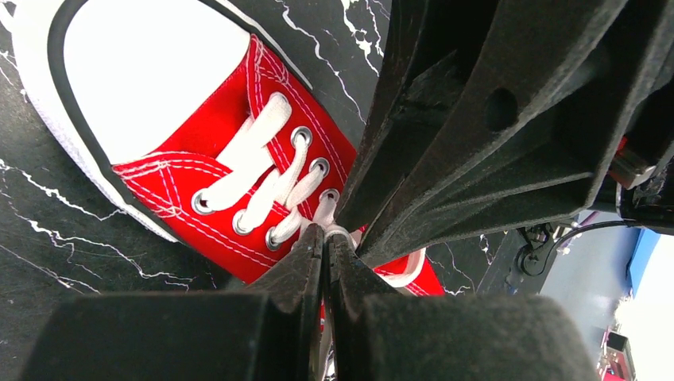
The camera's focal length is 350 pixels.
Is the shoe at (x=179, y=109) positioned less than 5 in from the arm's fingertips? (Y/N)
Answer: Y
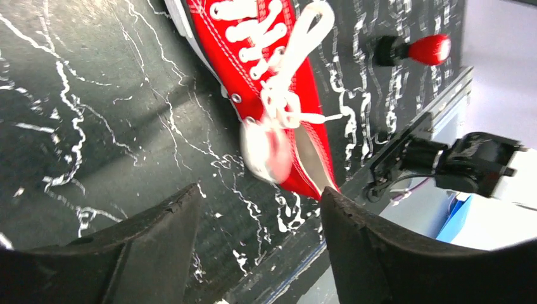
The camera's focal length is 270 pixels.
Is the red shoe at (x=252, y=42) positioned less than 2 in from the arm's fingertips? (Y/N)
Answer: N
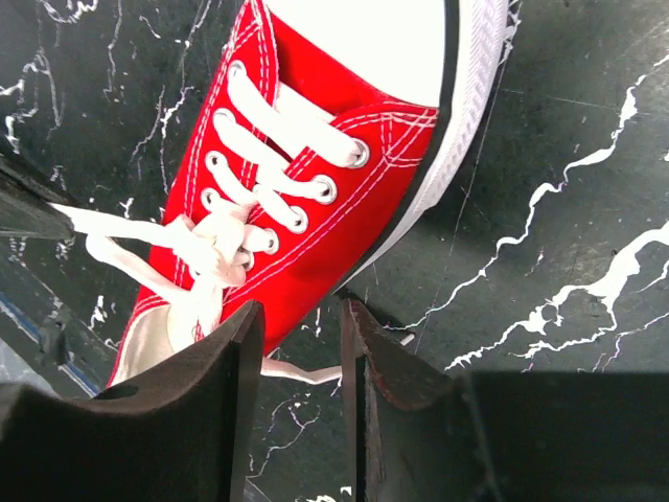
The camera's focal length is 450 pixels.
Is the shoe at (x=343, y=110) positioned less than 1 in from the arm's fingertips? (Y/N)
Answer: N
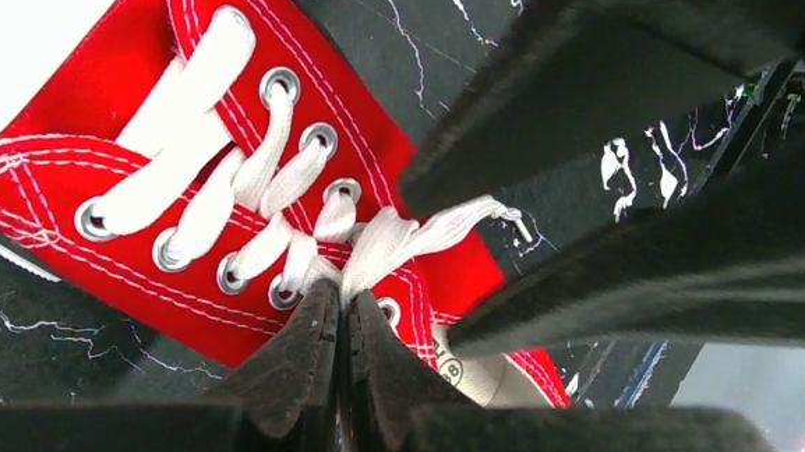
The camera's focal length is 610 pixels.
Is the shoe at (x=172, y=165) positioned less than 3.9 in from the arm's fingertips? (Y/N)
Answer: Y
